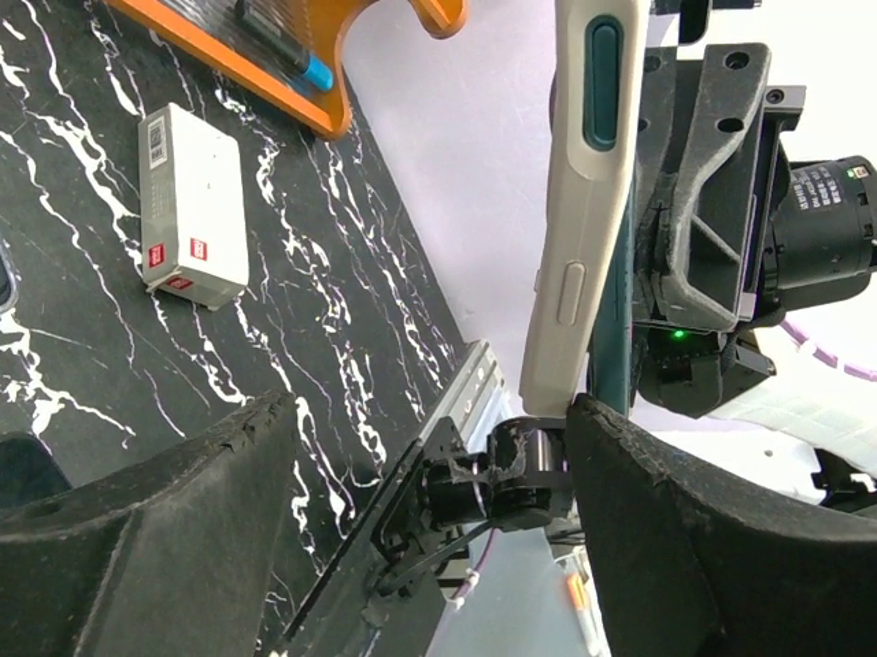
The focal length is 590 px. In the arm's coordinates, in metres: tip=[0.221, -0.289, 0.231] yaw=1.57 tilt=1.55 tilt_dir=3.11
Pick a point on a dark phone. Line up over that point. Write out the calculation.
Dark phone: pixel (7, 475)
Going straight down, the gripper lands at: (429, 404)
Gap right in the picture: about 0.005 m, after correcting for the viewing angle (in raw pixels, the point is left of the landing spot)
Gap up in the picture: about 0.028 m, after correcting for the viewing angle (in raw pixels, the point is below the landing spot)
Picture right, in the arm's axes = (cos(yaw), sin(yaw)) = (cos(1.57), sin(1.57)) = (0.001, 1.000)
Picture up, in the arm's axes = (-sin(yaw), cos(yaw)) = (-1.000, 0.001)
Move = gap right * picture right + gap up * picture up = 0.005 * (0.001, 1.000) + 0.028 * (-1.000, 0.001) = (-0.028, 0.005) m
Target = tip + move = (0.221, -0.289) + (-0.028, 0.005) = (0.193, -0.284) m
Distance to move = sqrt((-0.028)^2 + 0.005^2) = 0.028 m
Lined up before moving (within 0.02 m)? 0.028 >= 0.02, so no
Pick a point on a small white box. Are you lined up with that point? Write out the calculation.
Small white box: pixel (189, 156)
Going straight down, the gripper lands at: (429, 404)
Gap right in the picture: about 0.007 m, after correcting for the viewing angle (in raw pixels, the point is left of the landing spot)
Gap up in the picture: about 0.231 m
Picture right, in the arm's axes = (cos(yaw), sin(yaw)) = (cos(1.57), sin(1.57)) = (0.001, 1.000)
Picture up, in the arm's axes = (-sin(yaw), cos(yaw)) = (-1.000, 0.001)
Move = gap right * picture right + gap up * picture up = 0.007 * (0.001, 1.000) + 0.231 * (-1.000, 0.001) = (-0.231, 0.007) m
Target = tip + move = (0.221, -0.289) + (-0.231, 0.007) = (-0.010, -0.282) m
Distance to move = sqrt((-0.231)^2 + 0.007^2) = 0.231 m
Lined up (within 0.02 m)? 0.231 >= 0.02, so no
